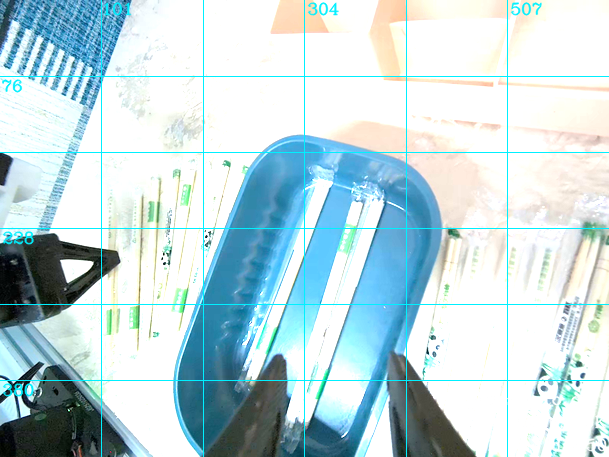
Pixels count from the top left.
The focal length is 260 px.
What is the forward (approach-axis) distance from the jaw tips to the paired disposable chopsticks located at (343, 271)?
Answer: 13.9 centimetres
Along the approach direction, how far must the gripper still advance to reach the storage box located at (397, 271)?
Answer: 12.7 centimetres
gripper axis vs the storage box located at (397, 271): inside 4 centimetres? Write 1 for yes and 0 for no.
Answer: 0
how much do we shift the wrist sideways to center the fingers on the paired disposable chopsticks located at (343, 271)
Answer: 0.4 centimetres to the right
